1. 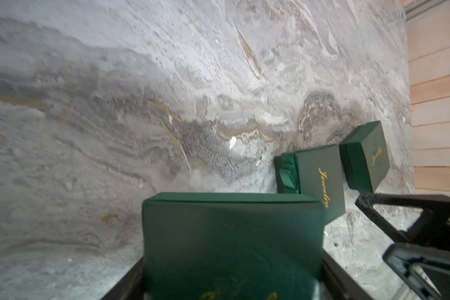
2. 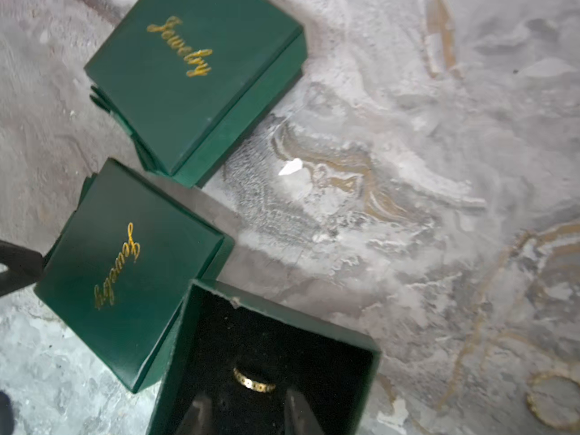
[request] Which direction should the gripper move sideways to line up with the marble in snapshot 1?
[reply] left
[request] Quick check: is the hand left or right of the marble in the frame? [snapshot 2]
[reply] left
